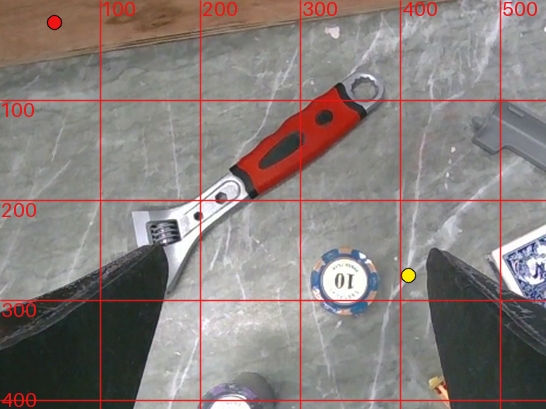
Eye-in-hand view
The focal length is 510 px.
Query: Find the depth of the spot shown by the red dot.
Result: 426 millimeters
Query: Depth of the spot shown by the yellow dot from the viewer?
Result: 362 millimeters
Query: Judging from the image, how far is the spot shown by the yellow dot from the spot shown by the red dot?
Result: 345 millimeters
